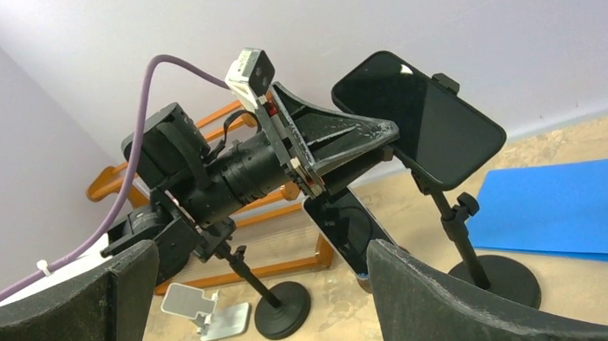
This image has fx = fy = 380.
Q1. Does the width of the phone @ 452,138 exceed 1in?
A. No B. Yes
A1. B

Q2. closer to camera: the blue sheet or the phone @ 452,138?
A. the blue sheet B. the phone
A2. B

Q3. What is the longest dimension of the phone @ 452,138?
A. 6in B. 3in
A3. A

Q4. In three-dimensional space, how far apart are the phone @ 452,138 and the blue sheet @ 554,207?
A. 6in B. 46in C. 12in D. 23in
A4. C

